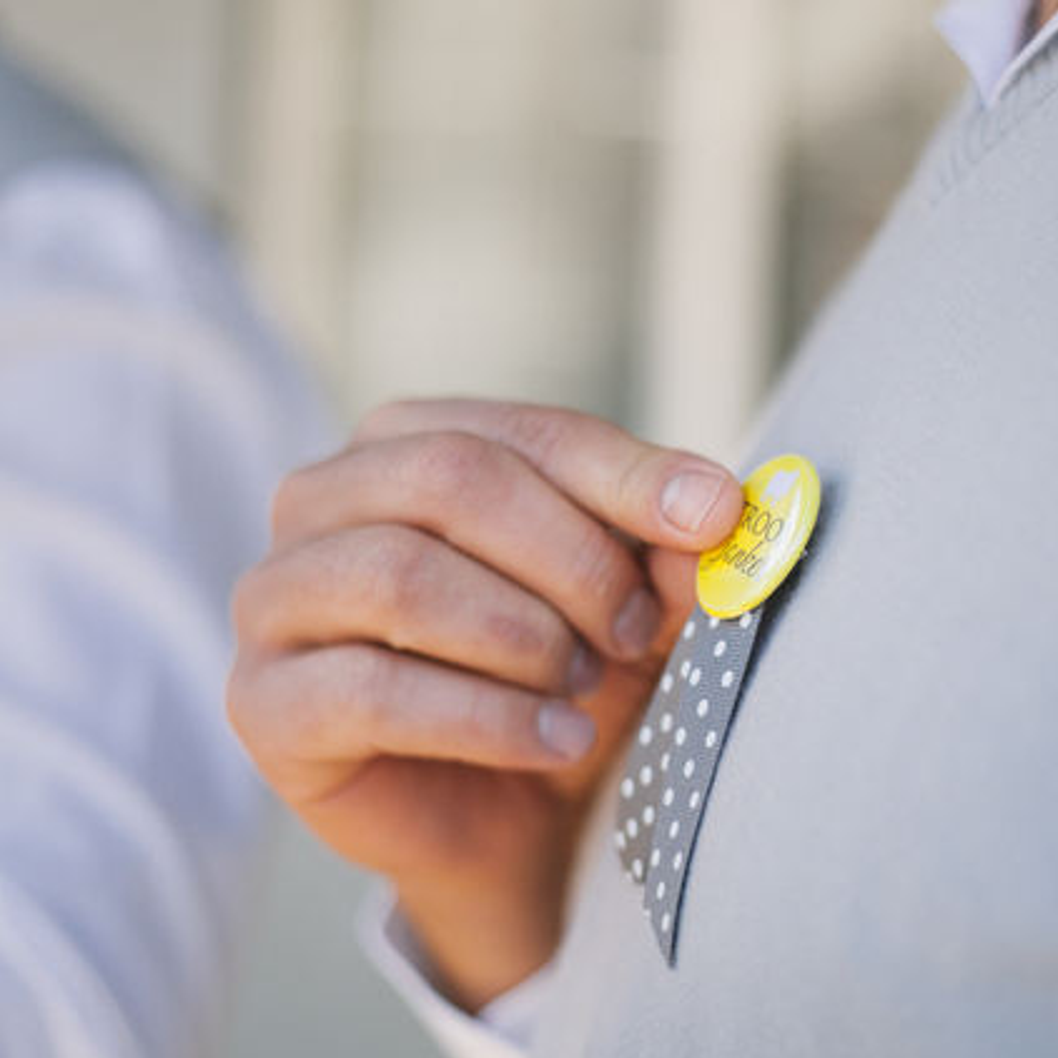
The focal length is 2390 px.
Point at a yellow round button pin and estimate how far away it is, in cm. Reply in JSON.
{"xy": [760, 537], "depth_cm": 39.8}
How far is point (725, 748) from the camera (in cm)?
39.1
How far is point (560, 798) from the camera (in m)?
0.548
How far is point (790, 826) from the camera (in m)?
0.368
